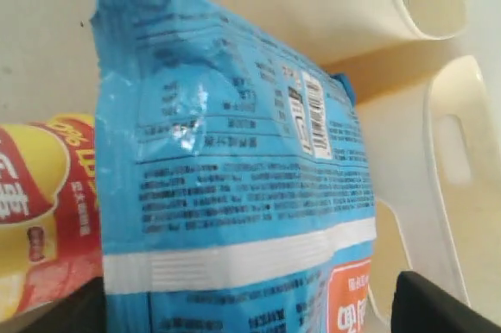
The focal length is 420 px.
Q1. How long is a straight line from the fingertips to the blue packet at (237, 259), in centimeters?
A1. 4cm, roughly.

